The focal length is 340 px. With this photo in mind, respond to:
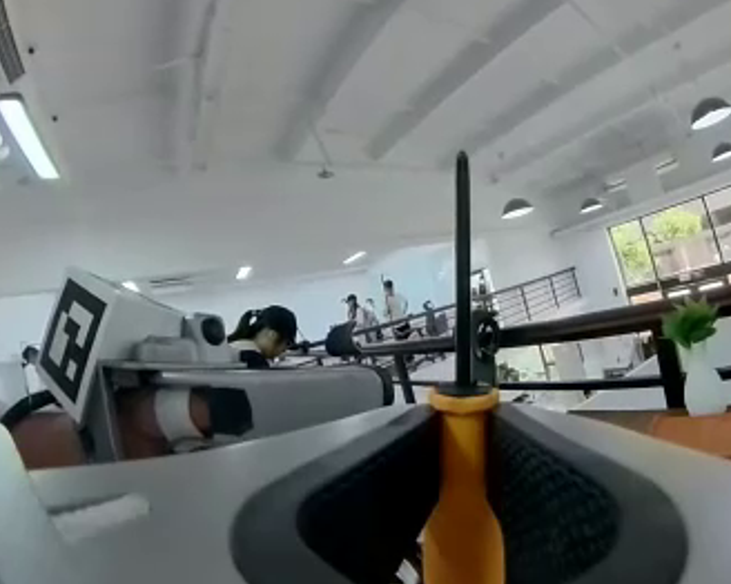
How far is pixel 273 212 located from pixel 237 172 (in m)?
0.821

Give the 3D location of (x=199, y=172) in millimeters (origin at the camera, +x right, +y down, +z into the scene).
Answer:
(-2478, -1637, 4754)

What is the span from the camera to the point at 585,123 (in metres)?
4.544

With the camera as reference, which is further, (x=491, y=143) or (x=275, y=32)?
(x=491, y=143)

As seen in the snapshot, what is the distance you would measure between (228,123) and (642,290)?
25.670 feet

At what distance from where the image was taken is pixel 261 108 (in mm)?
3766

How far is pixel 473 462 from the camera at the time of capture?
0.105 metres

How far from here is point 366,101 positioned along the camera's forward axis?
13.275ft

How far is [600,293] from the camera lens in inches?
229.95

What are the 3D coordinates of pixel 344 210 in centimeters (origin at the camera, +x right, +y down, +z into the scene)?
(-38.8, -136.4, 573.2)

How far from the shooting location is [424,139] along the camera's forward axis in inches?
199.04

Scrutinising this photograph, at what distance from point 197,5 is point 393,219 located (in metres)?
4.430

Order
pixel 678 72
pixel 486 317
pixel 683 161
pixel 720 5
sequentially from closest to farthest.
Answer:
pixel 486 317, pixel 720 5, pixel 678 72, pixel 683 161

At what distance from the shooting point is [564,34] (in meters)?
2.806

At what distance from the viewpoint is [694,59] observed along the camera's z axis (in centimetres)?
263.4

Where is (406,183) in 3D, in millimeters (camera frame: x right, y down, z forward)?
(691, -1947, 5891)

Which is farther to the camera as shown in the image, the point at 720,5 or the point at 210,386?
the point at 720,5

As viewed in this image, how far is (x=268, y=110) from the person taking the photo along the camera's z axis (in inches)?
151.35

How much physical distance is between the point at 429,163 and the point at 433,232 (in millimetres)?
1300

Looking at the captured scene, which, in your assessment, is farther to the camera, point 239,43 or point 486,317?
point 239,43

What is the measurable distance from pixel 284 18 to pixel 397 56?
1.354m

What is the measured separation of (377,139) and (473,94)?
1.723 m

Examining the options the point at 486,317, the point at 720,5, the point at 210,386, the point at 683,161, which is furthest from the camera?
the point at 683,161
